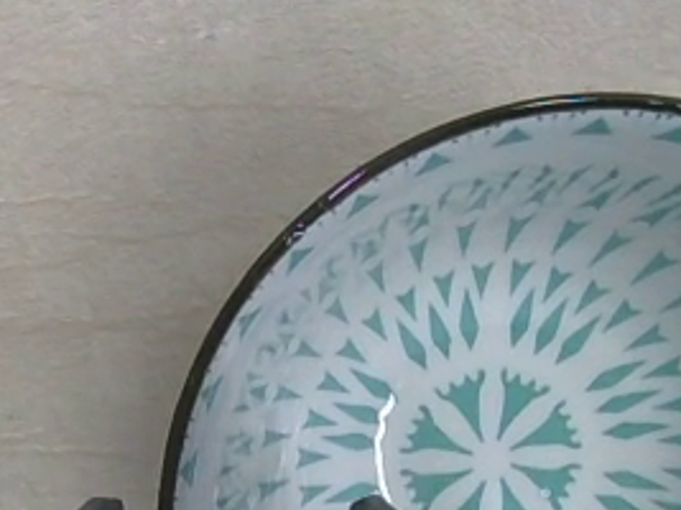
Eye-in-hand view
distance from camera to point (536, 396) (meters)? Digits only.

0.182

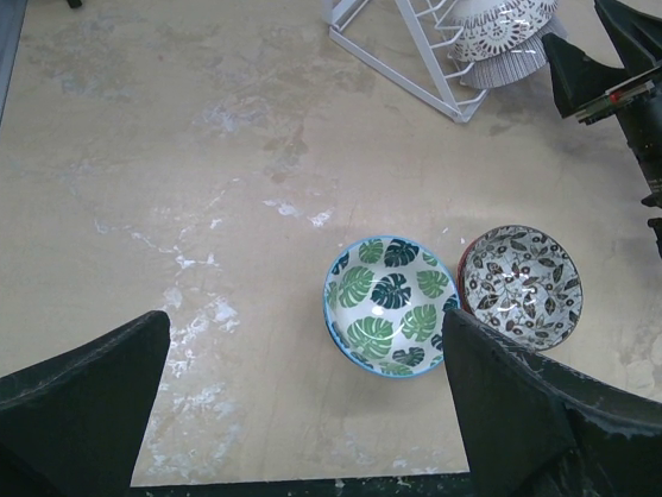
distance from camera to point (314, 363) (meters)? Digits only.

0.445

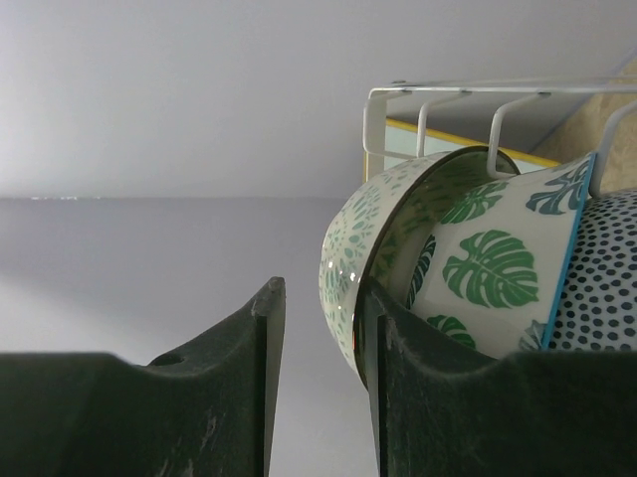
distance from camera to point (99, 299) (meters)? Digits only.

0.661

